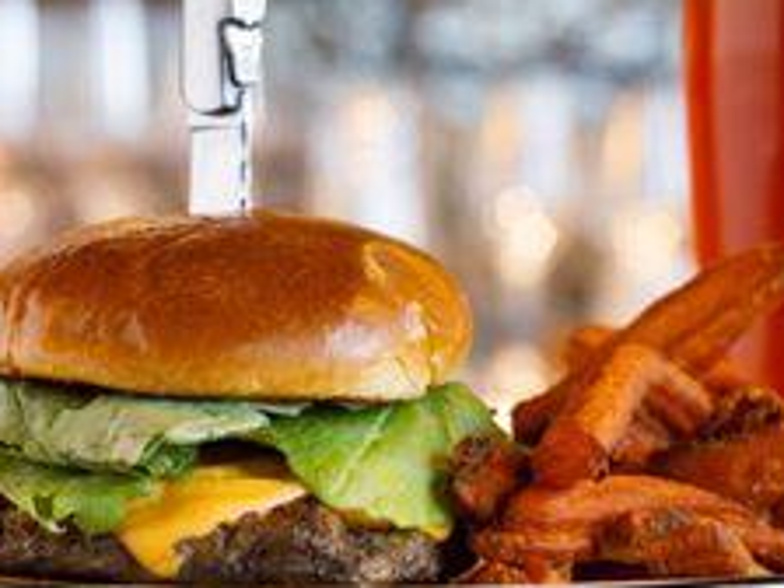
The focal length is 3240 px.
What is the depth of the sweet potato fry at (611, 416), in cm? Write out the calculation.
Endpoints: (533, 472), (701, 382)
Actual size ≈ 4.5 cm
Size in pixels = √((701 − 533)² + (472 − 382)²) = 191 px
Depth = focal length × actual size / size in pixels = 3240 × 4.5 / 191 = 76.3 cm
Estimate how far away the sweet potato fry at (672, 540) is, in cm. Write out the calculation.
Endpoints: (600, 544), (766, 550)
Actual size ≈ 3.8 cm
Size in pixels = √((766 − 600)² + (550 − 544)²) = 166 px
Depth = focal length × actual size / size in pixels = 3240 × 3.8 / 166 = 74.2 cm
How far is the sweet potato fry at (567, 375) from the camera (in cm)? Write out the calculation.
Endpoints: (608, 325), (515, 438)
Actual size ≈ 3.6 cm
Size in pixels = √((608 − 515)² + (438 − 325)²) = 146 px
Depth = focal length × actual size / size in pixels = 3240 × 3.6 / 146 = 79.9 cm
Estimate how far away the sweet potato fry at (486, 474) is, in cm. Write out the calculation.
Endpoints: (485, 436), (485, 521)
Actual size ≈ 2.0 cm
Size in pixels = 521 − 436 = 85 px
Depth = focal length × actual size / size in pixels = 3240 × 2.0 / 85 = 76.2 cm
